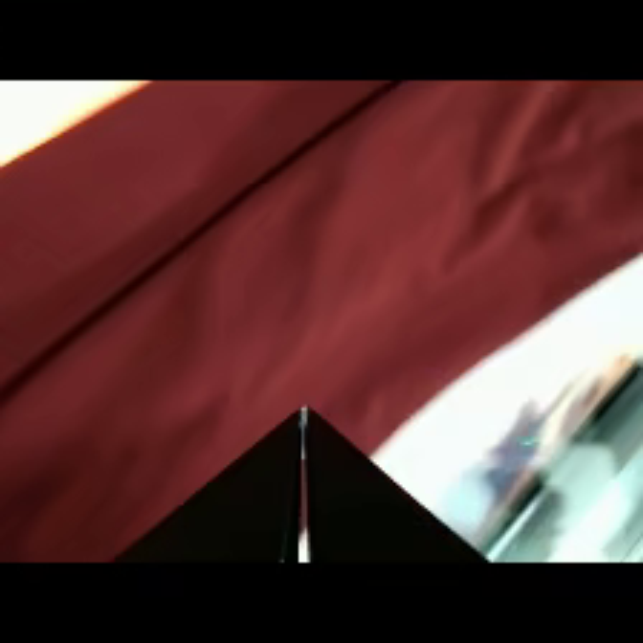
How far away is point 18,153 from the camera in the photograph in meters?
0.17

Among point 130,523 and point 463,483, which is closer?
point 130,523

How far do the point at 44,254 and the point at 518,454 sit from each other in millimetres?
278

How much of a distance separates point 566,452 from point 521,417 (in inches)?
2.52

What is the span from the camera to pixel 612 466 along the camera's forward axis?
44.7 cm

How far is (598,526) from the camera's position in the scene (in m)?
0.46

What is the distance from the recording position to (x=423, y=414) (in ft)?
1.02

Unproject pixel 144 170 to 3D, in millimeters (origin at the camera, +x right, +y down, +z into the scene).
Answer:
(-44, -46, 196)

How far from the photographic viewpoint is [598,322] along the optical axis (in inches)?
14.96

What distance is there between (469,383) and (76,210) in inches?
8.04

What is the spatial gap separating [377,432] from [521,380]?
0.10m

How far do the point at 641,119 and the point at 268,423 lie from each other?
0.24 metres

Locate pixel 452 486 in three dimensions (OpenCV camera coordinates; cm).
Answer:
(7.6, 7.7, 34.3)

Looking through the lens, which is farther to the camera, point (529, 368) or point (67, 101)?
point (529, 368)

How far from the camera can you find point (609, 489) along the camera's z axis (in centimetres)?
45.5

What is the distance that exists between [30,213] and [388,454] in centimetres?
18.6

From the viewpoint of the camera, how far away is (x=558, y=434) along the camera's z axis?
392mm

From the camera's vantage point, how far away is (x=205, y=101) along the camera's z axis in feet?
0.66

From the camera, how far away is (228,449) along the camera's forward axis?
0.814 feet

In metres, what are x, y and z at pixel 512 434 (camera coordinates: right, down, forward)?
(0.112, 0.054, 0.363)

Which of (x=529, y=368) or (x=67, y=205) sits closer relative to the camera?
(x=67, y=205)
